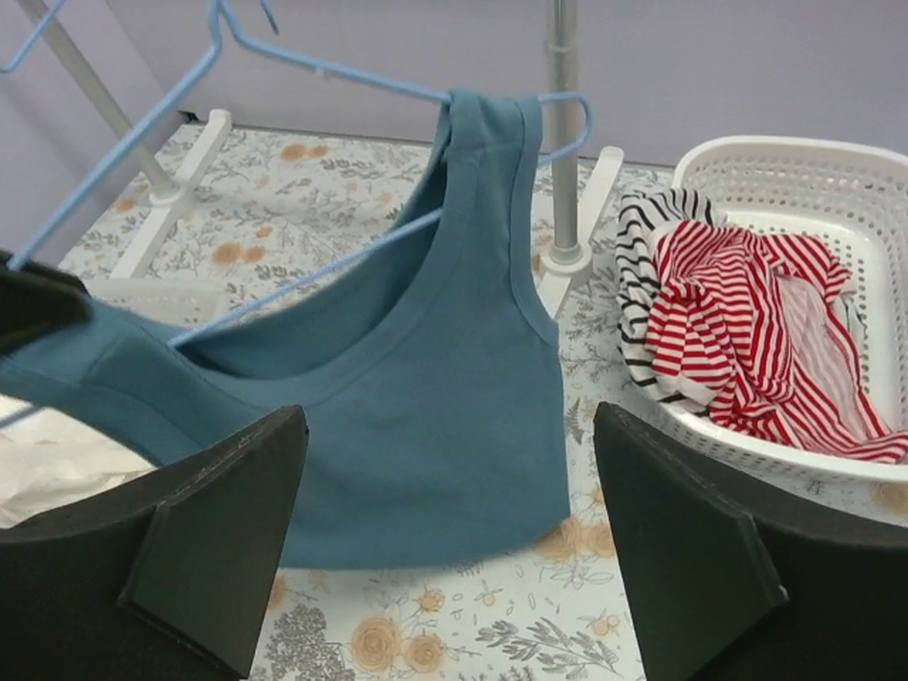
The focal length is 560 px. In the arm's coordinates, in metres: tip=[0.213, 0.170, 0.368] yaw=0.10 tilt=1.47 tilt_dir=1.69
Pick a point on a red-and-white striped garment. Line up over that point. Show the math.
Red-and-white striped garment: at (745, 336)
Spot straight below the gripper: (524, 620)
Gap right in the picture ~ 0.194 m
Gap up in the picture ~ 0.190 m
Picture right, in the arm's axes = (cos(yaw), sin(yaw)) = (cos(0.10), sin(0.10)) = (0.995, 0.100)
Picture up, in the arm's axes = (-sin(yaw), cos(yaw)) = (-0.100, 0.995)
Move = gap right * picture right + gap up * picture up = 0.194 * (0.995, 0.100) + 0.190 * (-0.100, 0.995) = (0.174, 0.208) m
Goal = tip + move = (0.213, 0.170) + (0.174, 0.208) = (0.387, 0.378) m
Distance to move = sqrt(0.174**2 + 0.208**2) = 0.271 m
Lined up before moving (within 0.02 m)? 0.271 >= 0.02, so no
